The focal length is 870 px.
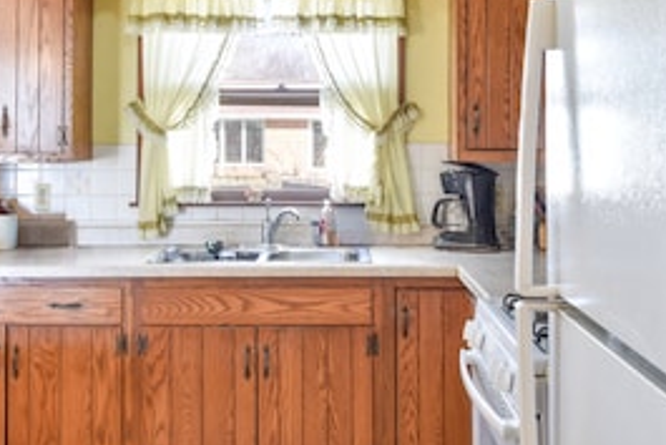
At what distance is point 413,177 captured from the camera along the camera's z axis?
3.94m

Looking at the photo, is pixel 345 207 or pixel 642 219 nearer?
pixel 642 219

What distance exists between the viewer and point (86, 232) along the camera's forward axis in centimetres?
391

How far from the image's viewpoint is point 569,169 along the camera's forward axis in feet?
4.42

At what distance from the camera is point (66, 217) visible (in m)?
3.90

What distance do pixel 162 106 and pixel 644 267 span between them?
3.08m

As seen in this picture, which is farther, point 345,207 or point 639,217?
point 345,207

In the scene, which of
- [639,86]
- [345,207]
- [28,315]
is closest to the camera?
[639,86]

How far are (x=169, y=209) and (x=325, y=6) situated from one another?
1.14 m

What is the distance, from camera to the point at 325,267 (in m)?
3.32

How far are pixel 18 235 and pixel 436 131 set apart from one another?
192cm

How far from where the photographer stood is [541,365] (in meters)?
1.70

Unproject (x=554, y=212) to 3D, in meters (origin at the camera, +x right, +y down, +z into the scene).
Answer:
(0.36, -0.02, 1.45)

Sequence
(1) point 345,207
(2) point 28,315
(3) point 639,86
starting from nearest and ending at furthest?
(3) point 639,86
(2) point 28,315
(1) point 345,207

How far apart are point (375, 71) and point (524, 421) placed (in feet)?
8.37

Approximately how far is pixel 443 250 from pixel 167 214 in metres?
1.23

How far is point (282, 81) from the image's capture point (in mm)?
3922

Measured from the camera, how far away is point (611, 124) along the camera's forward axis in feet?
3.71

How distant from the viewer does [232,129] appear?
13.0 ft

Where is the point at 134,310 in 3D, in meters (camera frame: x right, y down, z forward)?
(-0.75, 0.32, 3.33)

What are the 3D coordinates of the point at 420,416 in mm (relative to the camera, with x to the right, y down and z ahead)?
(324, 710, 3385)

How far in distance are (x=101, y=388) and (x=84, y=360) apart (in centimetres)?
12
